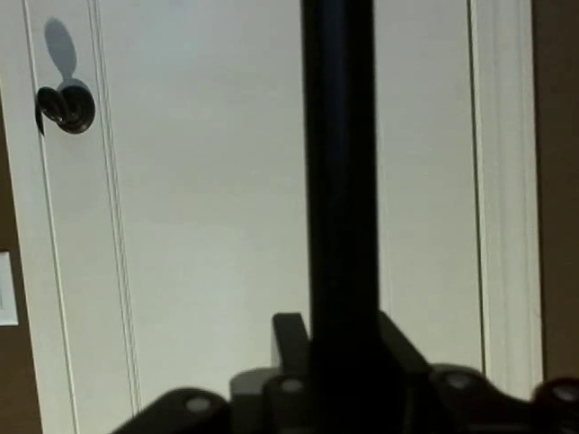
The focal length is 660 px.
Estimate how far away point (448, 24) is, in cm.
75.4
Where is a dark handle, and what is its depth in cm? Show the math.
Pixel: (66, 105)
Endpoints: (38, 109), (94, 109)
Apparent size = 94 - 38 = 56 px
True size ≈ 7.9 cm
Depth = focal length × true size / apparent size = 660 × 7.9 / 56 = 93.1 cm
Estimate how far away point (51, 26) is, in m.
0.94
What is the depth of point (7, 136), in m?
0.99
